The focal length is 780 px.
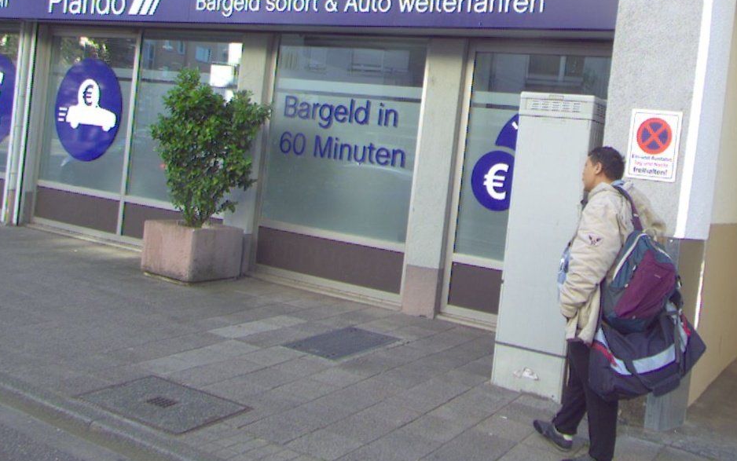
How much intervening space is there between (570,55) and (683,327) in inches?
130

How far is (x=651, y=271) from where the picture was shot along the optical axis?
3448 millimetres

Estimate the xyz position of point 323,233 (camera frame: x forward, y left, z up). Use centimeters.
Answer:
(765, 43, -2)

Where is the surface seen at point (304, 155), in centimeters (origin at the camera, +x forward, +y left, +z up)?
(784, 62, 73)

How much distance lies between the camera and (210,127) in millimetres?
7316

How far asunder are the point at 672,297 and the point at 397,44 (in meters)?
5.14

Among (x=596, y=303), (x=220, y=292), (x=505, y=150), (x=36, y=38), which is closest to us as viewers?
(x=596, y=303)

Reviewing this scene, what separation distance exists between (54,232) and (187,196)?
3157 mm

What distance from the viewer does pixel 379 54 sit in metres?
8.99

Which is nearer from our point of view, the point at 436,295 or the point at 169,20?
the point at 436,295

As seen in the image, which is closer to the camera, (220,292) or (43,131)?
(220,292)

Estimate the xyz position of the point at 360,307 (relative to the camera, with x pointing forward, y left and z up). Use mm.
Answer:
(7213, 60, -678)

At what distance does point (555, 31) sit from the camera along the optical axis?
582 centimetres

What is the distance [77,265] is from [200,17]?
264 cm

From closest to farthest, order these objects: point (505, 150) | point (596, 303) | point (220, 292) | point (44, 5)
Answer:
1. point (596, 303)
2. point (505, 150)
3. point (220, 292)
4. point (44, 5)

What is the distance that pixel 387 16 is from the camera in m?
6.59

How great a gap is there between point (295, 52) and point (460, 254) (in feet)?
9.57

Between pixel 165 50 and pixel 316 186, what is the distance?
4680 mm

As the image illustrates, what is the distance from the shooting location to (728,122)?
4.88 metres

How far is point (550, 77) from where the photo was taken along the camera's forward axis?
883cm

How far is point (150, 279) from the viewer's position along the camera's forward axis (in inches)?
300

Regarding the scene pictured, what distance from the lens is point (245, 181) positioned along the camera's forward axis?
7.62 meters

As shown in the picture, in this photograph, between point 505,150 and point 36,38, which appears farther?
point 36,38
